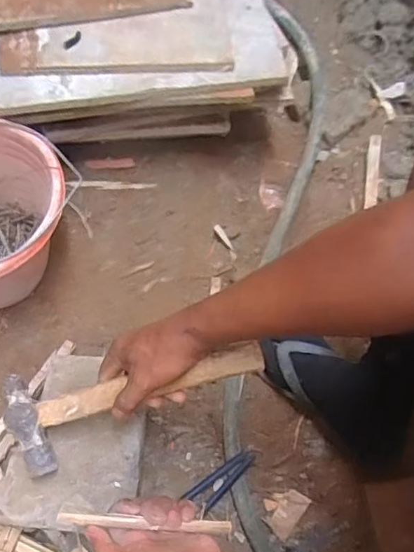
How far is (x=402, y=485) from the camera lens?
733 mm

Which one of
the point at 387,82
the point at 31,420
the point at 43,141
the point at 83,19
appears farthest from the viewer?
the point at 387,82

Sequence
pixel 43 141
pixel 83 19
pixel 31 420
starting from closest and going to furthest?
pixel 31 420 < pixel 43 141 < pixel 83 19

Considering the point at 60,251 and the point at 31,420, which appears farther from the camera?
the point at 60,251

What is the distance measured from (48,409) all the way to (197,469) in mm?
255

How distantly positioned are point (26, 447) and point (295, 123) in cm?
73.6

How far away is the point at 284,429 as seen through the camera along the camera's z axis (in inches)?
30.18

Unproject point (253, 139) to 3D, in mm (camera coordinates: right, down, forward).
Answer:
(72, -225, 1020)

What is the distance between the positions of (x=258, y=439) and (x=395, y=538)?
0.209 m

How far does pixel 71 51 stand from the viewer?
0.789 meters

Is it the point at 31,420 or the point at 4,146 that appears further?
the point at 4,146

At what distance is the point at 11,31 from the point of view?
0.782m

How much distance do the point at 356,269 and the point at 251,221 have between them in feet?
1.782

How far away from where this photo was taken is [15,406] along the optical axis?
566 millimetres

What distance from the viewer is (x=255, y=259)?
90.0 cm

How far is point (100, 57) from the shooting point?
79.1 centimetres

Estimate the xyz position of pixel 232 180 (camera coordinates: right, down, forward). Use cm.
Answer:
(3.6, -15.2, 97.0)

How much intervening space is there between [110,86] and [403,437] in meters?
0.610

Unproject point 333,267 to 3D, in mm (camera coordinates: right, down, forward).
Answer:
(87, -2, 412)

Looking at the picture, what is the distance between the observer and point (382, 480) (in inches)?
28.96

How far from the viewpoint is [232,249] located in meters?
0.896

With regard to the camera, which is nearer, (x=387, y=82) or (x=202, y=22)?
(x=202, y=22)

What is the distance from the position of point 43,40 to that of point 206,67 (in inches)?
8.89
